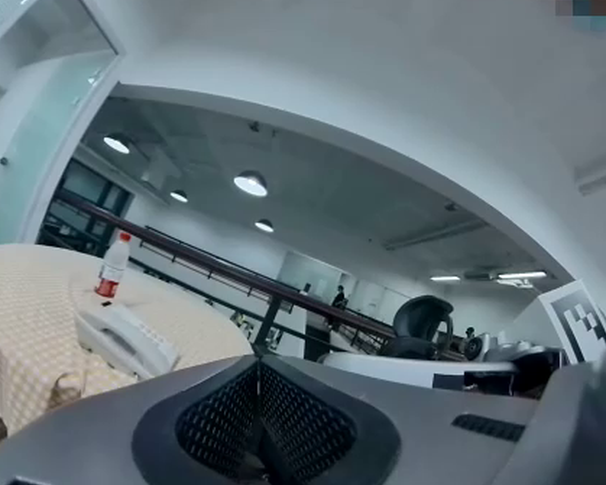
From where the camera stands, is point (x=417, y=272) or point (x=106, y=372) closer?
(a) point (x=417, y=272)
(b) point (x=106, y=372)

(b)

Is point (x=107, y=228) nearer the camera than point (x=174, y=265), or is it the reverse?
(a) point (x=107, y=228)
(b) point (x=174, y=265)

(a)

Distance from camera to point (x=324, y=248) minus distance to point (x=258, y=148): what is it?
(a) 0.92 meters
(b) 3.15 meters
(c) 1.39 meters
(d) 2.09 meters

(d)

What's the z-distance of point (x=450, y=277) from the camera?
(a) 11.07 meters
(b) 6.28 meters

(b)

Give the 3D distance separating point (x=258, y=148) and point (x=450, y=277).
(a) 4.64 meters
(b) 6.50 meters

(b)

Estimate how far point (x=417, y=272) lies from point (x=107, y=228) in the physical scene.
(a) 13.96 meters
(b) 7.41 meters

(b)

